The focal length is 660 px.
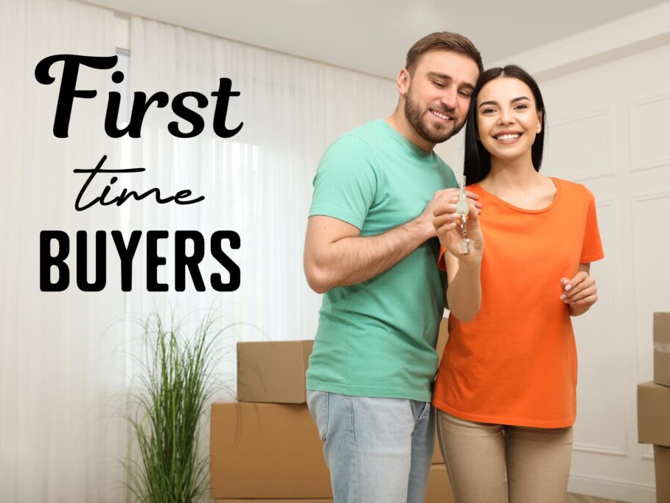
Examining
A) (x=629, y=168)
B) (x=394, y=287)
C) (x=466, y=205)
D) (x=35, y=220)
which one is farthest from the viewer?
(x=629, y=168)

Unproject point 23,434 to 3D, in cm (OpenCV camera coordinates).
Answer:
(-154, 90, 321)

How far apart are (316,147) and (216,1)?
1.22 meters

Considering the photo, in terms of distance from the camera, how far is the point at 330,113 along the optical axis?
4.57 meters

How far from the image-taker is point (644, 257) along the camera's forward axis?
3.88 metres

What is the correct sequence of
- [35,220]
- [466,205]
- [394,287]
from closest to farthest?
[466,205], [394,287], [35,220]

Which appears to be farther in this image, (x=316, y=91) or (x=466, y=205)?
(x=316, y=91)

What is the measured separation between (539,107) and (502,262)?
1.30 ft

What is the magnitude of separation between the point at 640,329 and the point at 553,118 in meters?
1.48

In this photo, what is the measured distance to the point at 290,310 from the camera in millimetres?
4191

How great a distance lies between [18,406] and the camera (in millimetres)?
3214

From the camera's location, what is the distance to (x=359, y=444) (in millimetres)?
1277

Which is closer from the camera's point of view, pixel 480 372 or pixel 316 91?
pixel 480 372

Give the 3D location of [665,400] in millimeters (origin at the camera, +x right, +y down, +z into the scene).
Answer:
(1346, 604, 2692)

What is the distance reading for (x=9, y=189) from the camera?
3275mm

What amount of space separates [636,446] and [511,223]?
3.04m

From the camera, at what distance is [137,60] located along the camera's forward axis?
12.2 feet

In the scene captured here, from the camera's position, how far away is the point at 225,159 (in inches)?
158

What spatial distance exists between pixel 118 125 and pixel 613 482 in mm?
3537

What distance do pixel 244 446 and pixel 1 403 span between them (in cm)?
125

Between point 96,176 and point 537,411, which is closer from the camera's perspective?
point 537,411

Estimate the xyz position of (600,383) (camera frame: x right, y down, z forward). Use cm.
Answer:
(162, 80, 404)

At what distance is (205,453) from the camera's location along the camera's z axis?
3727 mm
